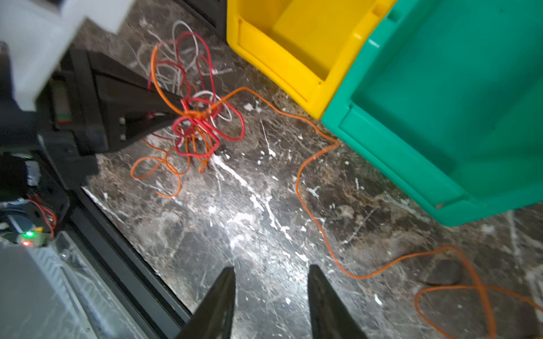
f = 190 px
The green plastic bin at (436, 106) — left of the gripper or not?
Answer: No
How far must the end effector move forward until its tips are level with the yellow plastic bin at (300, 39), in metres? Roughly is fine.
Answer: 0.17 metres
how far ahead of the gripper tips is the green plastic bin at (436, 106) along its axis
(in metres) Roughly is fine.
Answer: 0.11 metres
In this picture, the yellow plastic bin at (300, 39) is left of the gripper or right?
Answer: Right
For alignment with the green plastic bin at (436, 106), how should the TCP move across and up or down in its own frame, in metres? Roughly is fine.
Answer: Right 0.14 metres and up 0.06 metres
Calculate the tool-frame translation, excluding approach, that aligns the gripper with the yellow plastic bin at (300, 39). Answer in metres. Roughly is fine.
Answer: Right 0.03 metres and up 0.11 metres
